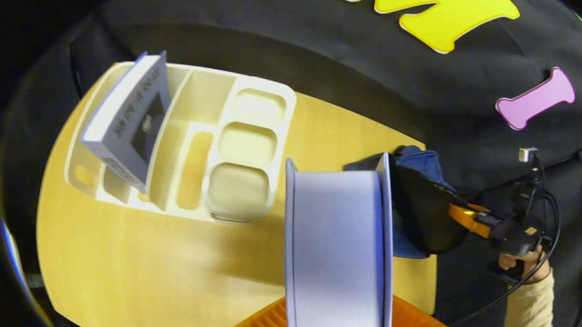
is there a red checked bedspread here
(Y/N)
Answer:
N
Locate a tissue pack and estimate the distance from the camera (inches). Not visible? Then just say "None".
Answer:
None
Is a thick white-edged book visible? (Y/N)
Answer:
Y
